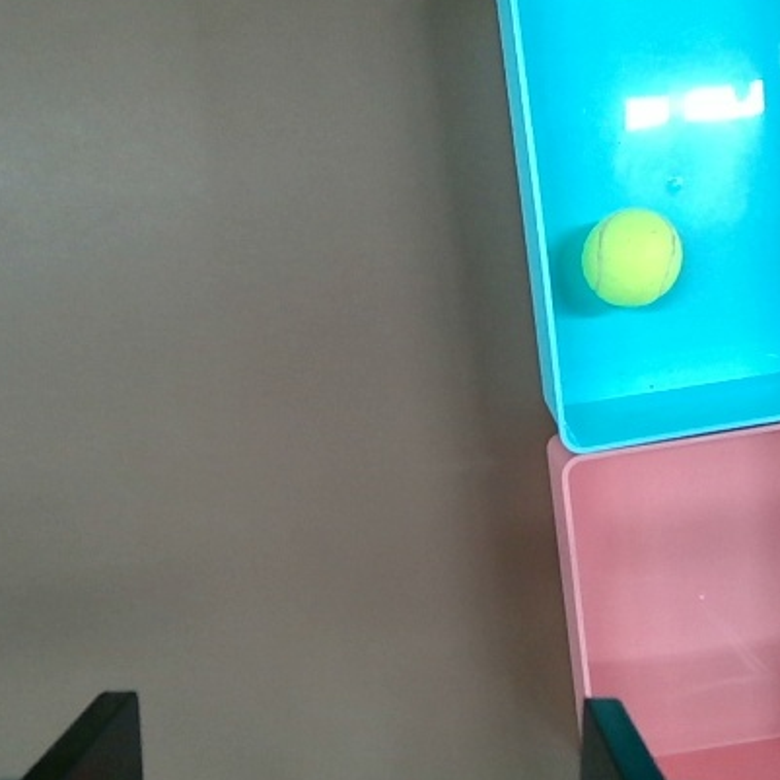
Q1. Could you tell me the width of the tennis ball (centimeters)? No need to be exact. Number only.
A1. 6

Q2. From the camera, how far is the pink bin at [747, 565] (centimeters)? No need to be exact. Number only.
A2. 61

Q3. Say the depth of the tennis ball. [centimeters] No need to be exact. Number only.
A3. 49

